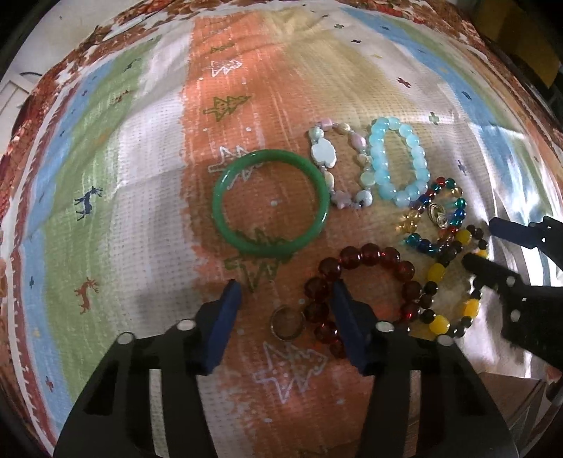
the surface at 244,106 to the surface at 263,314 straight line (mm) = 159
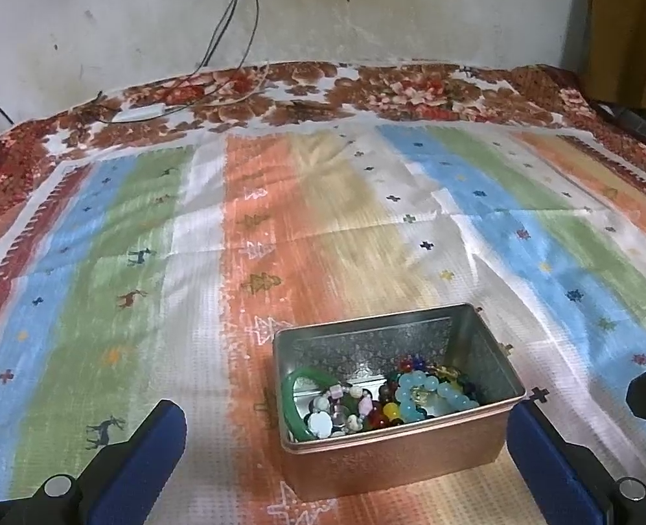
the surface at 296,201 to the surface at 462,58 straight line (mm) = 975
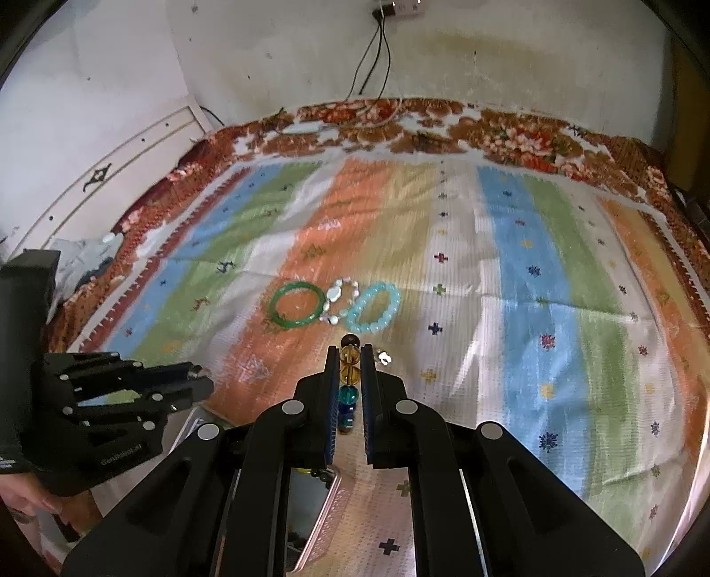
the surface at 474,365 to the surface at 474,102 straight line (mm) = 904
